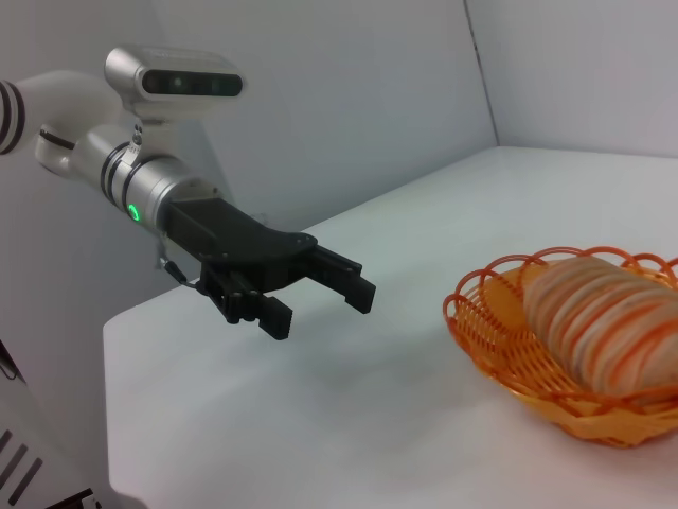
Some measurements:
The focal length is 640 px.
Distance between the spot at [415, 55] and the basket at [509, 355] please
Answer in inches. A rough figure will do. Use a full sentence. The distance separating the spot at [415, 55] and the basket at [509, 355] is roughly 24 inches.
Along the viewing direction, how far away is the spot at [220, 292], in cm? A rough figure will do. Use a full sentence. The distance between the lens and the spot at [220, 292] is 39 centimetres.
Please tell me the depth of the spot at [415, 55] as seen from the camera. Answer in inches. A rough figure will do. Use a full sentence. From the viewpoint of this photo, the spot at [415, 55] is 36 inches away.
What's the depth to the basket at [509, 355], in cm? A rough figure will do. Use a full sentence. From the viewpoint of this photo, the basket at [509, 355] is 40 centimetres away.
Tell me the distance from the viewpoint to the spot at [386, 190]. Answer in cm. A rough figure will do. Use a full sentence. The estimated depth of the spot at [386, 190] from the camera is 94 centimetres.
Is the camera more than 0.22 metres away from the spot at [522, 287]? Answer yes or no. Yes
